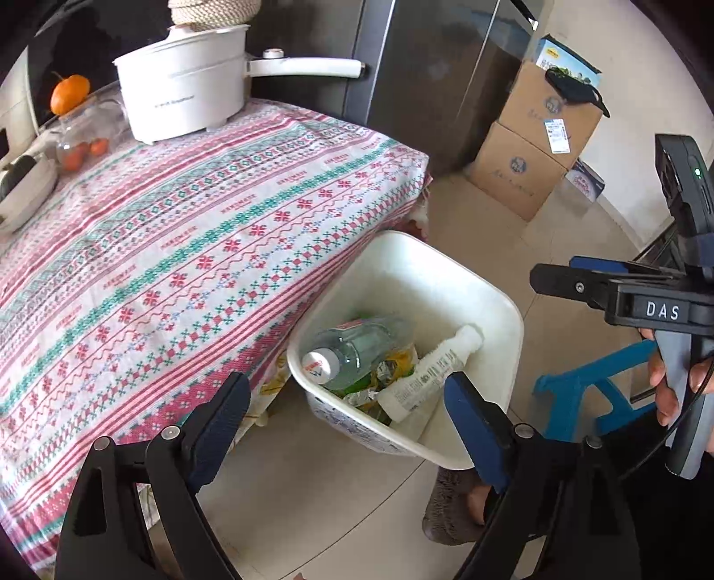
The camera's distance to the spot at <282, 313> comes out to 0.198 metres.
Measured in 3D, the distance from the spot at <249, 503> to the spot at <456, 130> is 1.130 metres.
Along the optical axis, the spot at <249, 503> is offset behind the spot at <314, 354> by 0.101 metres.
The estimated depth of the spot at <456, 130> from the camera is 0.745 metres.
Of the two, the spot at <245, 391> and the spot at <515, 376>, the farther is the spot at <515, 376>.
